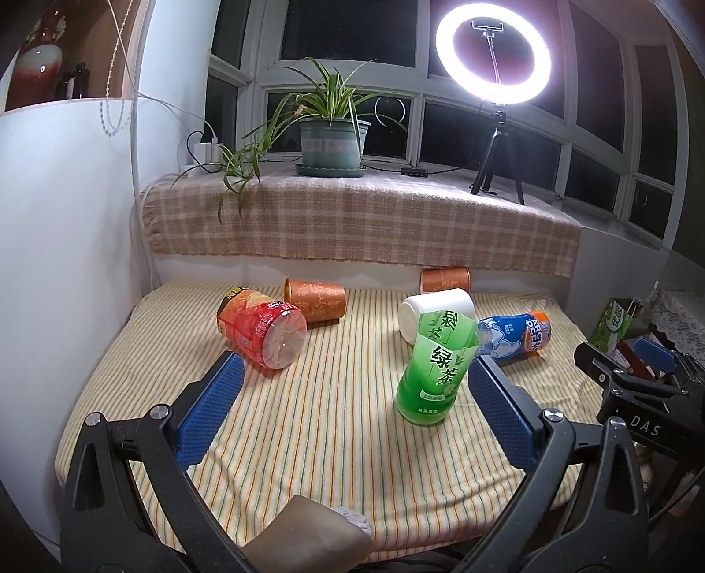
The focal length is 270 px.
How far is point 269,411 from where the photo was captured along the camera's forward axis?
0.27 meters

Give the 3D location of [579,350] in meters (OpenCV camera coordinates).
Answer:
(0.161, 0.050, 0.137)

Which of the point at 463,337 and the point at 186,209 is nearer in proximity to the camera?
the point at 463,337

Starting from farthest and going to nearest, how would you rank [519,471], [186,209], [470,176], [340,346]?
[470,176] → [186,209] → [340,346] → [519,471]

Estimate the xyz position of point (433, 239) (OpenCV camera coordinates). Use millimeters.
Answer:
(143, -70, 463)

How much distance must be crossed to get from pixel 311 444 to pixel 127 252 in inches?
19.24

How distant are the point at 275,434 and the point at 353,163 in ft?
1.60

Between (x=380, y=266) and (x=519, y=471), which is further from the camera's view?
(x=380, y=266)

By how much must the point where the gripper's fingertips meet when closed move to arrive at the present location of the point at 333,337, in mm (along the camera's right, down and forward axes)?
(-28, 50, 257)

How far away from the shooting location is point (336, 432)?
0.25 m

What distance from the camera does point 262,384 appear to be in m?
0.30

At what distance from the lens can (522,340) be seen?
0.33 metres

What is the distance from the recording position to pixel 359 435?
249 millimetres

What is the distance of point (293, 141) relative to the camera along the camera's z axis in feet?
3.56

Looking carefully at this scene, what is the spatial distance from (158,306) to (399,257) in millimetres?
456

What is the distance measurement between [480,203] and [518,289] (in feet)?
0.76

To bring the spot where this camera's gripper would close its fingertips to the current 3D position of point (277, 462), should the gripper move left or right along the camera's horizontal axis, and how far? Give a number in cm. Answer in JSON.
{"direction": "left", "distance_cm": 7.2}

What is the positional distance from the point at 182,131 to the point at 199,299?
1.424 feet

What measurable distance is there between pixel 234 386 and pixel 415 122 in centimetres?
122.3

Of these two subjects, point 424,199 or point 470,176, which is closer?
point 424,199

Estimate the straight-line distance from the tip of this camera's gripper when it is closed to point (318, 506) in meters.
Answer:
0.17

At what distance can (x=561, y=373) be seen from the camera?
31.4 centimetres

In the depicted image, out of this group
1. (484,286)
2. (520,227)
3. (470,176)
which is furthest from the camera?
(470,176)

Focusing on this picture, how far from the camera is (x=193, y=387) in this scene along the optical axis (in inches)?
2.92

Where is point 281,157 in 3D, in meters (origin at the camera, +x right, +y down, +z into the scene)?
(-0.314, -0.538, 1.082)

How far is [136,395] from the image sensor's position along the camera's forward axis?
23.7 centimetres

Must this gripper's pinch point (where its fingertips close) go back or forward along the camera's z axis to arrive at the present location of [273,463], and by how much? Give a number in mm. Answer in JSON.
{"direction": "forward", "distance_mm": 78}
